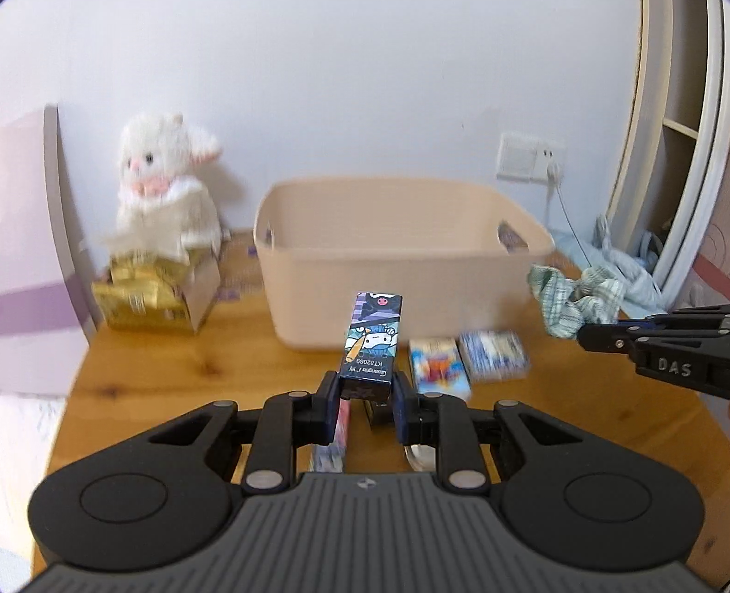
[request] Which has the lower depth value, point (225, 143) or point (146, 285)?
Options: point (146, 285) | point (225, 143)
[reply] point (146, 285)
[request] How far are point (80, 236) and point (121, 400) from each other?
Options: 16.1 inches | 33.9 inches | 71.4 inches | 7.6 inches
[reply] 16.1 inches
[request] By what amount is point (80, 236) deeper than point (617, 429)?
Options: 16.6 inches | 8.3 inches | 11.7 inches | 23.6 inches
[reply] 8.3 inches
